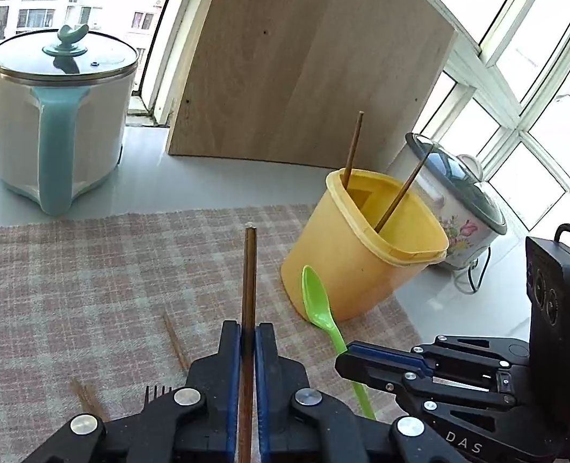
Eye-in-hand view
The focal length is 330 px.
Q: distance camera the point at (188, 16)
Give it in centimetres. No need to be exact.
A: About 38 centimetres.
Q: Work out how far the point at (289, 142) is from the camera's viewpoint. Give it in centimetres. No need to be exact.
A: About 56 centimetres.
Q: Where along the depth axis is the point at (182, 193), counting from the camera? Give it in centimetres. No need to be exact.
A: About 41 centimetres.
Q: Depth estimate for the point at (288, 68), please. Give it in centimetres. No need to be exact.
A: About 46 centimetres.
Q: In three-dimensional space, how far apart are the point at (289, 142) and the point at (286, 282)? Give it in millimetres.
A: About 285 millimetres.
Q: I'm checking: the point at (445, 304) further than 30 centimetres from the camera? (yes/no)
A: Yes.
